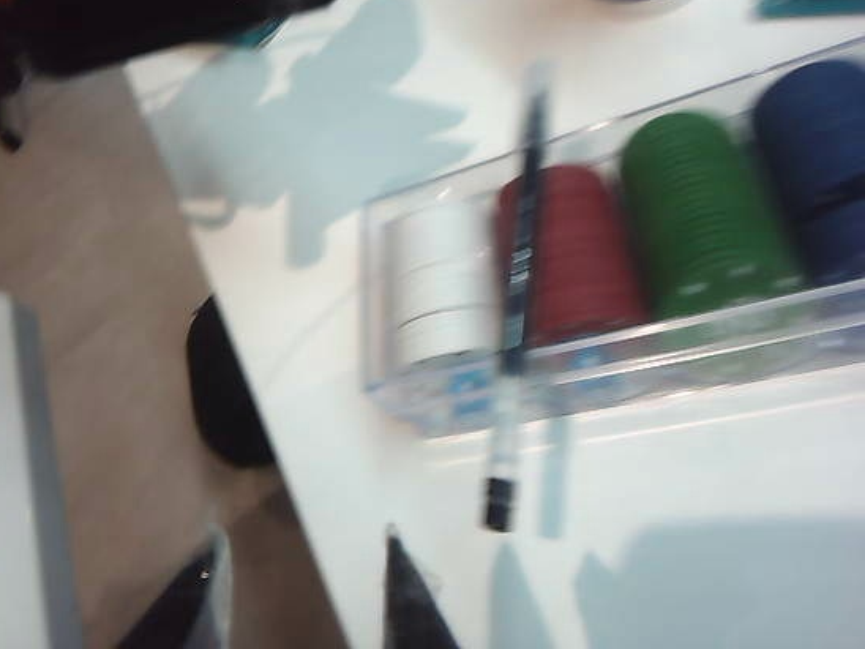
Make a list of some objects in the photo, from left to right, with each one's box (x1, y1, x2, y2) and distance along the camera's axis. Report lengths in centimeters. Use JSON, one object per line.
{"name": "clear plastic tray", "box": [361, 38, 865, 436], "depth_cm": 18.0}
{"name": "black and white pen", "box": [483, 62, 551, 532], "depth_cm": 16.9}
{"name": "blue poker chip", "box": [753, 60, 865, 219], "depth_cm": 19.3}

